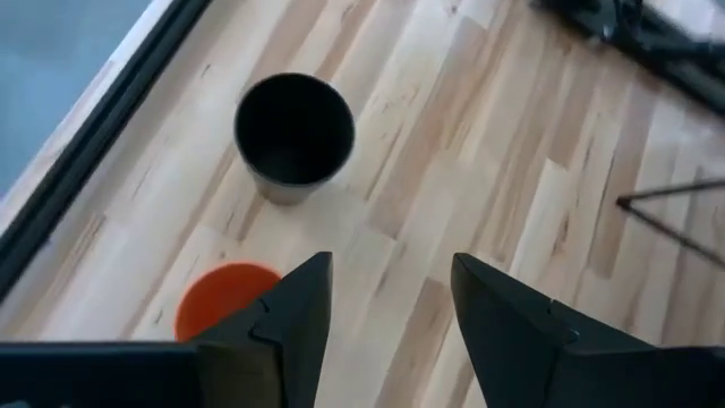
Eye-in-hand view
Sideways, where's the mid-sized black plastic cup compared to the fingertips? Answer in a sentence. The side-to-side move that centers the gripper on the mid-sized black plastic cup is 6.9 cm to the left.
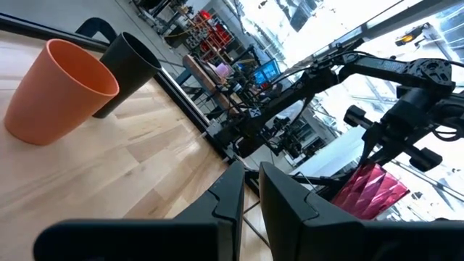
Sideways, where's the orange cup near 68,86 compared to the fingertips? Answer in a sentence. The side-to-side move that centers the gripper on the orange cup near 68,86 is 16.6 cm to the left.
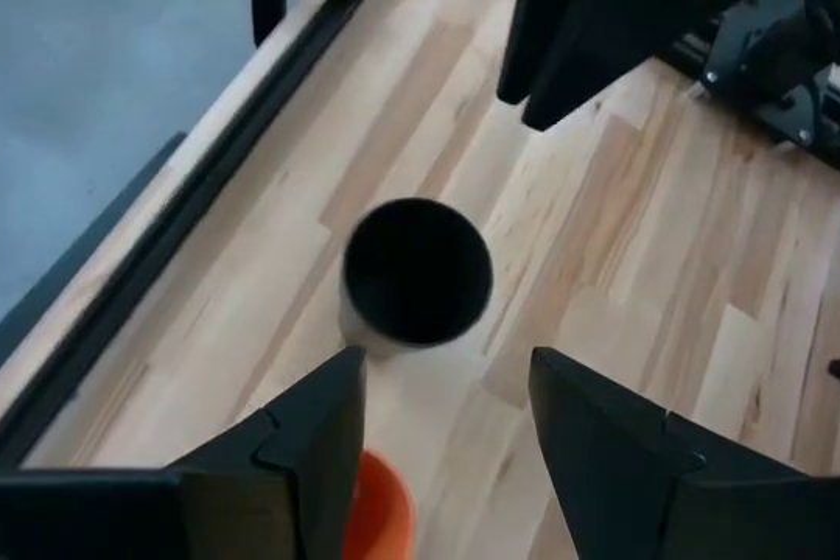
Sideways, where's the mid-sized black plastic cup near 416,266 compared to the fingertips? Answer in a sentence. The side-to-side move that centers the gripper on the mid-sized black plastic cup near 416,266 is 0.8 cm to the left.
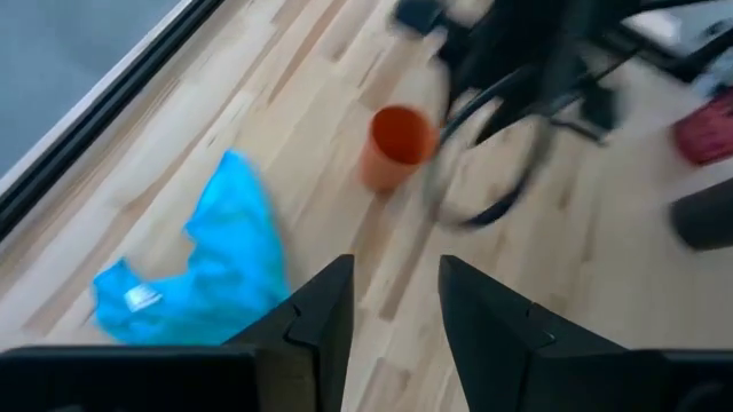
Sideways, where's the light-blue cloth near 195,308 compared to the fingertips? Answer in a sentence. The side-to-side move that centers the gripper on the light-blue cloth is 18.5 cm to the left.
